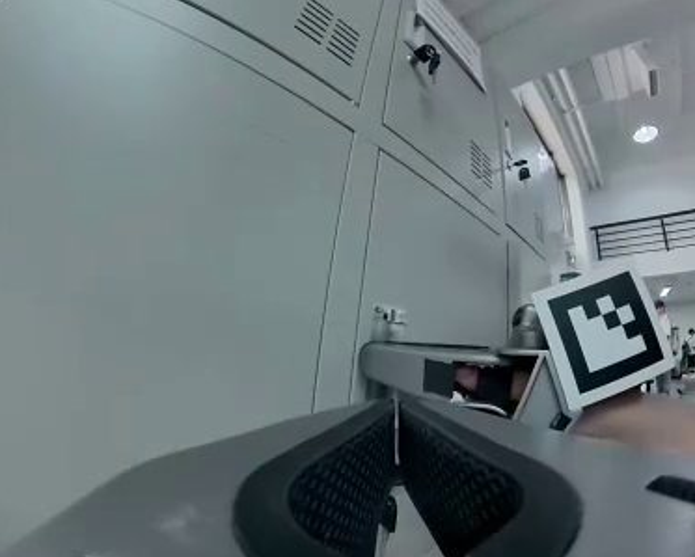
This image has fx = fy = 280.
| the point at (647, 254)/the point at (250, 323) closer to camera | The point at (250, 323). |
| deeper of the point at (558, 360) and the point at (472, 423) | The point at (558, 360). |
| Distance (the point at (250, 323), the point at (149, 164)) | 11 centimetres. |
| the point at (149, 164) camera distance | 14 centimetres. |
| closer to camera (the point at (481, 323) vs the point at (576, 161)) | The point at (481, 323). |
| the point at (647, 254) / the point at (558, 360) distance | 685 centimetres. |
